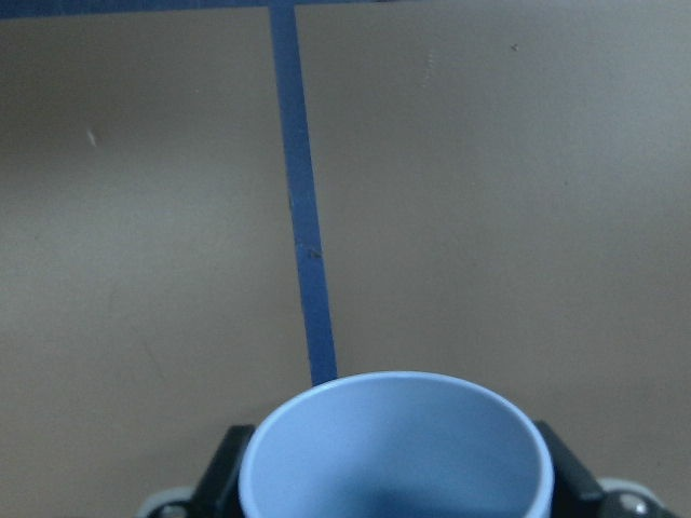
gripper lateral delta to the small pale blue-white cup located at 378,445: Left by 0.3 centimetres.
